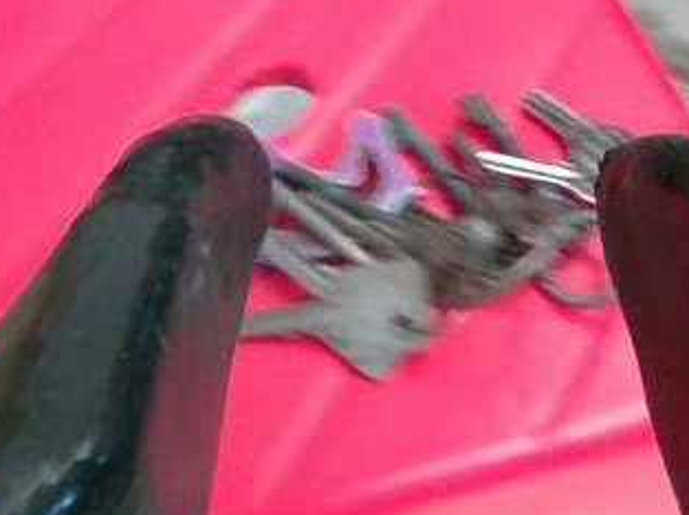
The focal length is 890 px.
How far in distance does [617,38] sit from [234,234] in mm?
239

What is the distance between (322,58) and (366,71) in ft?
0.052

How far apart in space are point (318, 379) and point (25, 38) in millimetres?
164

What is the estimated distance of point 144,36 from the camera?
0.297 m

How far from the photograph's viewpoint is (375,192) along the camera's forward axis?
25.3 cm

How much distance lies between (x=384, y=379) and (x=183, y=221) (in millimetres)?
152

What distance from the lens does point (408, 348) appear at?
0.221 meters

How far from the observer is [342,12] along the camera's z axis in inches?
11.87

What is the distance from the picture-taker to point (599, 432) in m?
0.213

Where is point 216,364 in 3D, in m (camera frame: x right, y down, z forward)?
(-0.011, 0.009, 0.079)

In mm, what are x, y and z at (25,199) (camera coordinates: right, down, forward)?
(-92, -17, 262)

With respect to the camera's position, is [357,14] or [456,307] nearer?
[456,307]

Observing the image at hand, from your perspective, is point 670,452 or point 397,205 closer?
point 670,452

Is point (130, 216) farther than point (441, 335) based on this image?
No

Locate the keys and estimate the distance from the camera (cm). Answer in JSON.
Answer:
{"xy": [428, 236], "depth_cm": 23.7}

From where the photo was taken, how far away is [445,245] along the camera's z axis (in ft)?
0.772

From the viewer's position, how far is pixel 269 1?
306 mm

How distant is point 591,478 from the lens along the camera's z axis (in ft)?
0.713

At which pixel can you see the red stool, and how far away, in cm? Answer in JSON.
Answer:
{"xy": [45, 36], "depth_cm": 29.9}
